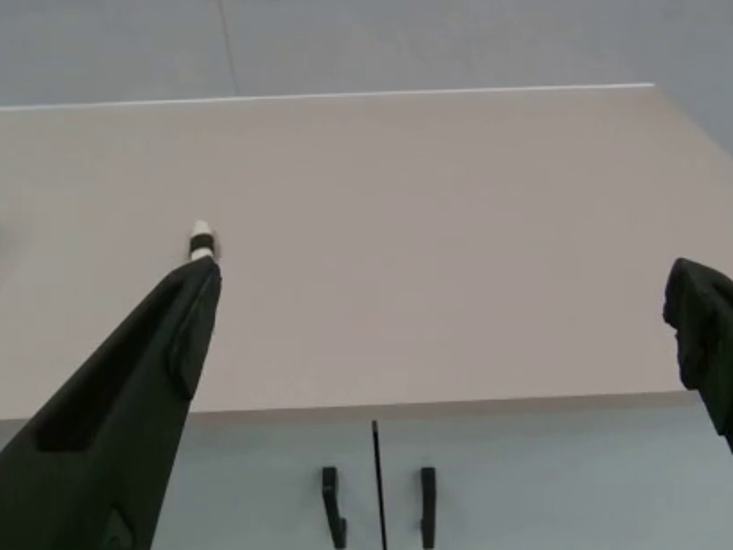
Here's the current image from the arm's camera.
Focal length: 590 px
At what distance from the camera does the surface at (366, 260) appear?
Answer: 50.8 cm
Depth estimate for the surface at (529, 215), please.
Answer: 55.3 cm
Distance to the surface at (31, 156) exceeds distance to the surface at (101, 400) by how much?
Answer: 57.8 cm
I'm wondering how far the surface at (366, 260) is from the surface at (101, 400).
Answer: 42.4 cm
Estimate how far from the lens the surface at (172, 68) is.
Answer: 86.4 cm
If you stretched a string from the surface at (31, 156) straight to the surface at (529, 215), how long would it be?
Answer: 53.8 cm
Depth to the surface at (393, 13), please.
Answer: 82.5 cm
